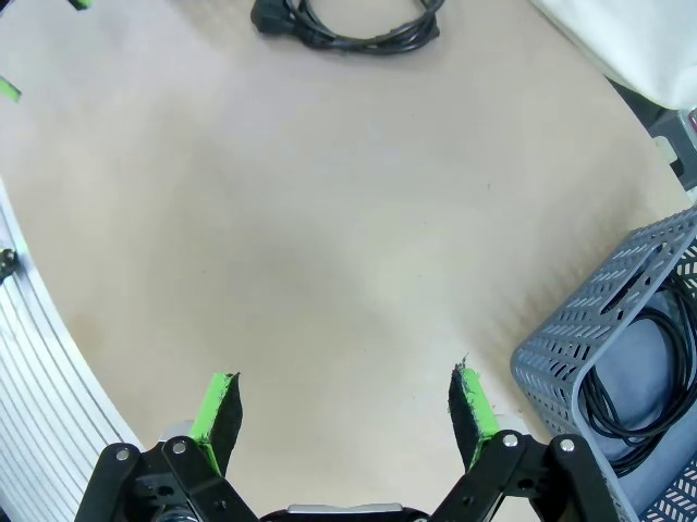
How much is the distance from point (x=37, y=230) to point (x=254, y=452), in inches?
12.6 inches
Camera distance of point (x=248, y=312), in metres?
0.314 metres
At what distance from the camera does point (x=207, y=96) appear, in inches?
12.9 inches
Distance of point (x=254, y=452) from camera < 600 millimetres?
Yes
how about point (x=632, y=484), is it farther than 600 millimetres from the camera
No
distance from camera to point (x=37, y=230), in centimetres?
32.5 centimetres
